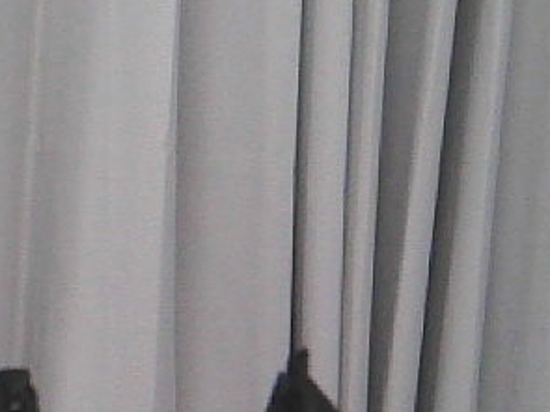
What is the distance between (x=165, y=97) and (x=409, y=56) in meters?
0.257

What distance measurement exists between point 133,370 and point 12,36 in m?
0.261

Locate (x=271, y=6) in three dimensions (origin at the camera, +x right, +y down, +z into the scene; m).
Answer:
(-0.003, -0.163, 0.751)

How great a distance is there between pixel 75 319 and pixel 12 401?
0.585 m

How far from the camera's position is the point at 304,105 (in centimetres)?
77.3

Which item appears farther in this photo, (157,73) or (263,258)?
(263,258)

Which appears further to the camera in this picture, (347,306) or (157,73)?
(347,306)

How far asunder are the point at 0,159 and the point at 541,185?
0.517m

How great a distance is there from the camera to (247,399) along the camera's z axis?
766 mm

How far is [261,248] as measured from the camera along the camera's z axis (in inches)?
29.95

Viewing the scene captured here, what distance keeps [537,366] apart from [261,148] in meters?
0.353

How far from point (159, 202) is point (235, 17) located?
0.578 feet

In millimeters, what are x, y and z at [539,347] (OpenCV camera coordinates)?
(243, 131, 906)

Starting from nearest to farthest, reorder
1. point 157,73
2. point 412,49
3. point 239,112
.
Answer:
point 157,73 → point 239,112 → point 412,49

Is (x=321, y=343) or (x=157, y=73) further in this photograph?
(x=321, y=343)

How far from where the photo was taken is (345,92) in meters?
0.779

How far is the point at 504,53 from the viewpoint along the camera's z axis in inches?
34.17

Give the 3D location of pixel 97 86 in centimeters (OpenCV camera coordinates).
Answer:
(-13.2, -8.9, 67.5)

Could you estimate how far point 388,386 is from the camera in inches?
32.39

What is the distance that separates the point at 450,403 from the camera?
2.776 feet

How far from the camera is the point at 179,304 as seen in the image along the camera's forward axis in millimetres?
748

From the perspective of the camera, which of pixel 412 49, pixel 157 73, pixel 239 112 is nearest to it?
pixel 157 73

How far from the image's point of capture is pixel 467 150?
855 millimetres
